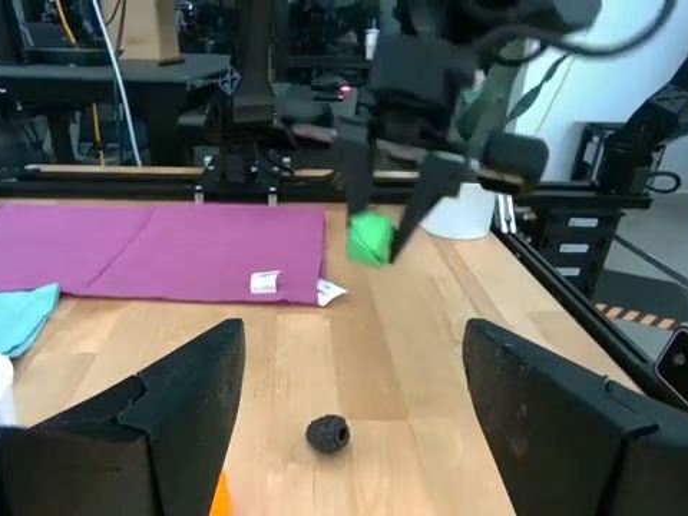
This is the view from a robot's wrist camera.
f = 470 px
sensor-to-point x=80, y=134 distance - 2271 mm
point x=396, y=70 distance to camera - 279 mm
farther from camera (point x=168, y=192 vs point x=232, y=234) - point x=168, y=192
